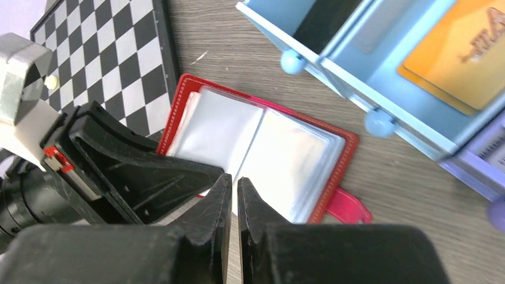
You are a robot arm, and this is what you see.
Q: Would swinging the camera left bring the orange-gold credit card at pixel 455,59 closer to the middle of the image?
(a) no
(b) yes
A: (a)
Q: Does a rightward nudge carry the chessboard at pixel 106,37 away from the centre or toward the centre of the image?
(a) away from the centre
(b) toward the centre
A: (b)
